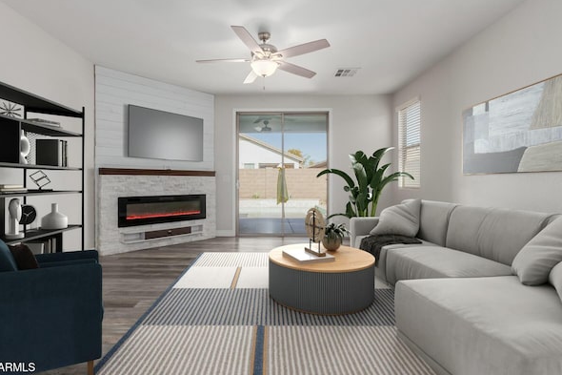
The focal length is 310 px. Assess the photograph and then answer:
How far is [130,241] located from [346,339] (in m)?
3.68

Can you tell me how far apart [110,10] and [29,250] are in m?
2.42

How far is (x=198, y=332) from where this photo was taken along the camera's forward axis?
2.11 meters

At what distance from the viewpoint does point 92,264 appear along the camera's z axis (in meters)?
1.53

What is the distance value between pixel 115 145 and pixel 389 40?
4.03 meters

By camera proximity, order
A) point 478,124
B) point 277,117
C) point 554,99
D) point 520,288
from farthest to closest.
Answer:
point 277,117, point 478,124, point 554,99, point 520,288

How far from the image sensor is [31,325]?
1400 mm

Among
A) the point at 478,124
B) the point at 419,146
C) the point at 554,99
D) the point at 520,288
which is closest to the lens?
the point at 520,288

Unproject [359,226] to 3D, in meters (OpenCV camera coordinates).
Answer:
(0.96, 0.48, 3.80)

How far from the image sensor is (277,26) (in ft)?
10.4

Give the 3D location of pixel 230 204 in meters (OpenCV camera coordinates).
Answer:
(-0.97, 0.32, 5.77)

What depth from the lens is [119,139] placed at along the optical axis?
4607mm

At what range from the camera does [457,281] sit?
1.91 m

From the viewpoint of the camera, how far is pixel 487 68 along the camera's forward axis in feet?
10.8

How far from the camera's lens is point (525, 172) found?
9.25 feet

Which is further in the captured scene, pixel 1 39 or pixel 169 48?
pixel 169 48

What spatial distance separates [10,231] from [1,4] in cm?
211

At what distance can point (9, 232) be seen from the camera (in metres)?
2.56

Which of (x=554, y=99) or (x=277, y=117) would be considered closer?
(x=554, y=99)

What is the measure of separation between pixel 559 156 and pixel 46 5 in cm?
466

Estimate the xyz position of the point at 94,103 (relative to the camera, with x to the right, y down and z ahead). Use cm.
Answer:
(-268, -121, 431)

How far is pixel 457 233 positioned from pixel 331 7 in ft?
7.98
